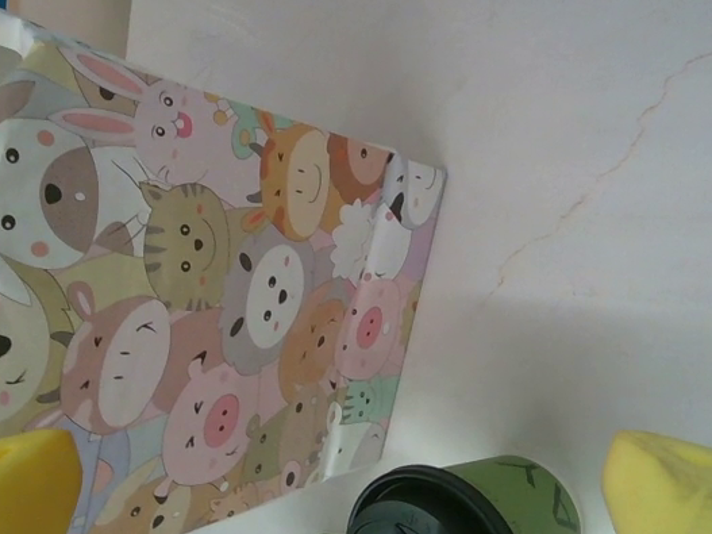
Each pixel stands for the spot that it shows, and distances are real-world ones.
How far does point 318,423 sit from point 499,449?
110 mm

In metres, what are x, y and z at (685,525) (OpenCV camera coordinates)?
(0.046, 0.036, 0.076)

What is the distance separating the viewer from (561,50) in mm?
313

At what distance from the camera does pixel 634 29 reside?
289mm

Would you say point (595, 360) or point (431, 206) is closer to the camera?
point (595, 360)

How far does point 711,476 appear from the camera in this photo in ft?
0.246

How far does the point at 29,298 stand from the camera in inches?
6.91

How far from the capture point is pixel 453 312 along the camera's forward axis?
1.141 feet

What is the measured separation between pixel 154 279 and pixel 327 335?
12.0cm

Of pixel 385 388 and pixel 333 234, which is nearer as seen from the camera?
pixel 333 234

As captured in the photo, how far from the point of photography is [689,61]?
27.1 cm

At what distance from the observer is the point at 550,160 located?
31.4cm

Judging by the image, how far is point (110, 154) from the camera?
0.189 m

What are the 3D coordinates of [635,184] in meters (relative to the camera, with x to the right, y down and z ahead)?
(0.147, -0.043, 0.283)

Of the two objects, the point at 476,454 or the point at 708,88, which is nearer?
the point at 708,88

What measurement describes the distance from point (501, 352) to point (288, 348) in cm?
13.1

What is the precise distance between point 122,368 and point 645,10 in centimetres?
31.3
